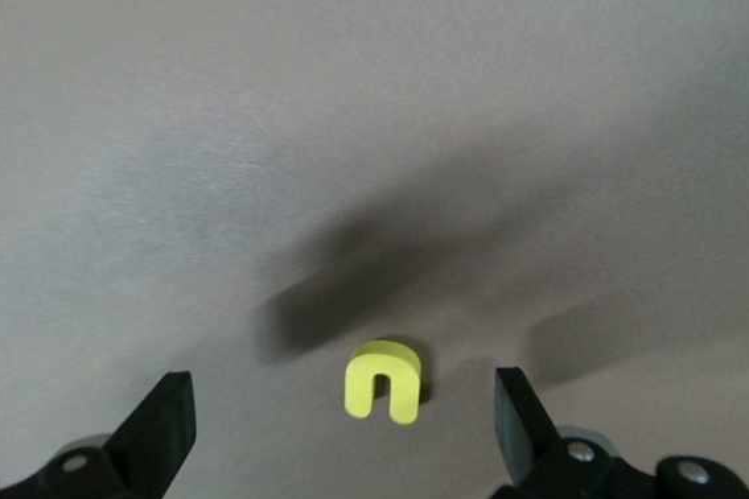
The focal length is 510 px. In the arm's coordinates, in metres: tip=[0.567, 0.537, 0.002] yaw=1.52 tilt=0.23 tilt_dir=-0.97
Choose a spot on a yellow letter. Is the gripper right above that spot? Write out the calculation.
Yellow letter: at (385, 361)
Going straight down, the gripper lands at: (346, 376)
Error right in the image ≈ 0.013 m
Error up in the image ≈ 0.010 m
Image right, in the arm's axes = (cos(yaw), sin(yaw)) = (cos(1.52), sin(1.52)) = (0.051, 0.999)
Image up, in the arm's axes = (-sin(yaw), cos(yaw)) = (-0.999, 0.051)
Move = error right * image right + error up * image up = 0.013 * (0.051, 0.999) + 0.010 * (-0.999, 0.051) = (-0.009, 0.013) m
Target = tip + move = (0.567, 0.537) + (-0.009, 0.013) = (0.558, 0.550) m
Length of the move = sqrt((-0.009)^2 + 0.013^2) = 0.016 m
Lined up (within 0.02 m)? 0.016 < 0.02, so yes
